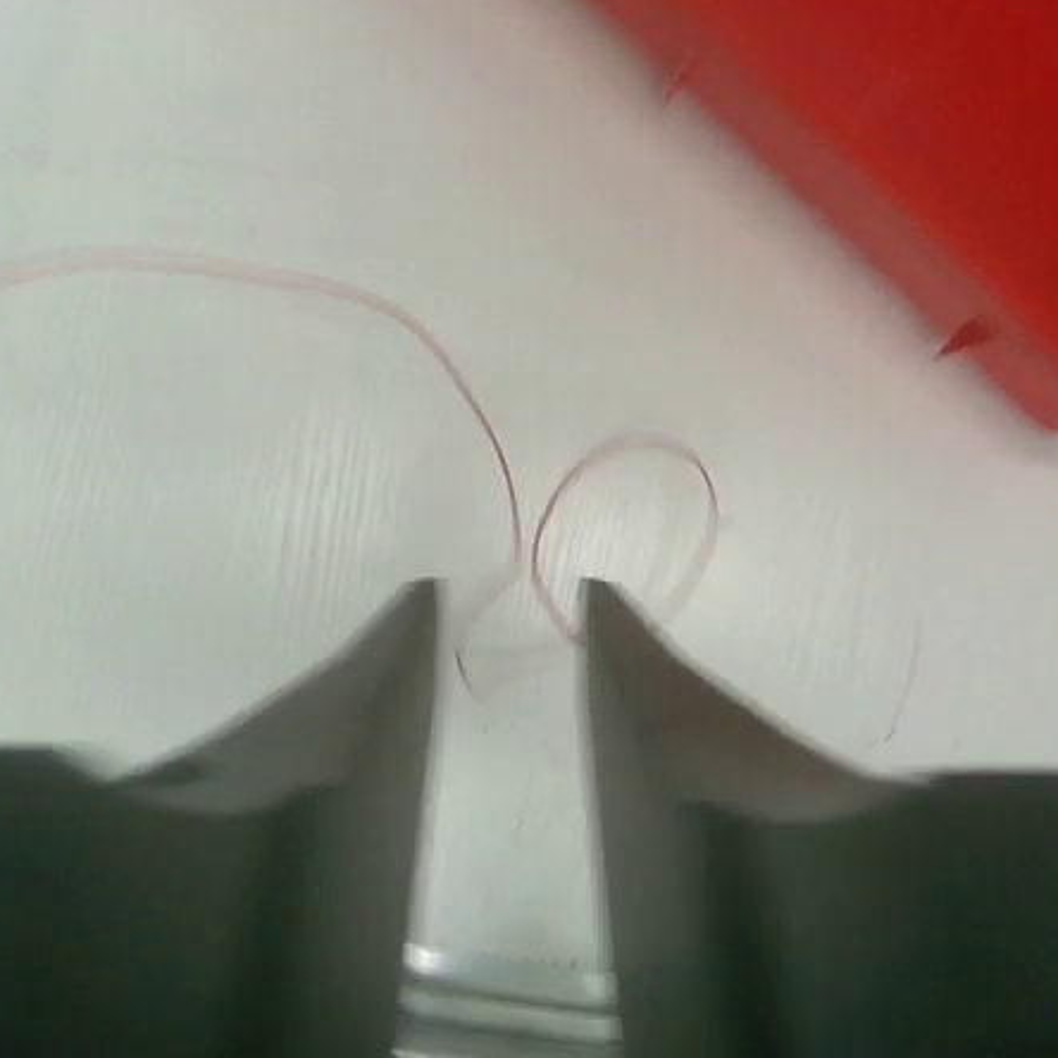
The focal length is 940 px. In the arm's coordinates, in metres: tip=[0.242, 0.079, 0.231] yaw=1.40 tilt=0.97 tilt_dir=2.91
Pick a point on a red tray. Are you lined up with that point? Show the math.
Red tray: pixel (1016, 103)
Going straight down, the gripper lands at: (467, 575)
Error right in the picture ≈ 0.221 m
Error up in the picture ≈ 0.187 m
Picture right, in the arm's axes = (cos(yaw), sin(yaw)) = (cos(1.40), sin(1.40)) = (0.170, 0.985)
Picture up, in the arm's axes = (-sin(yaw), cos(yaw)) = (-0.985, 0.170)
Move = error right · picture right + error up · picture up = 0.221 · (0.170, 0.985) + 0.187 · (-0.985, 0.170) = (-0.147, 0.249) m
Goal = tip + move = (0.242, 0.079) + (-0.147, 0.249) = (0.095, 0.328) m
Distance to move = √((-0.147)² + 0.249²) = 0.289 m
Lined up (within 0.02 m)? 0.289 ≥ 0.02, so no
